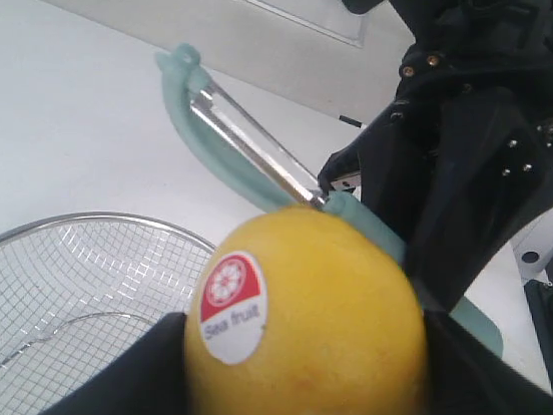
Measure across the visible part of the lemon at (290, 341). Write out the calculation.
True span ≈ 5.1 cm
Opposite edges: (185, 341), (425, 341)
Span in pixels = 425 - 185 = 240 px
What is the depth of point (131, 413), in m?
0.079
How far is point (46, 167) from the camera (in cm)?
46.8
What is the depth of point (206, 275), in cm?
11.1
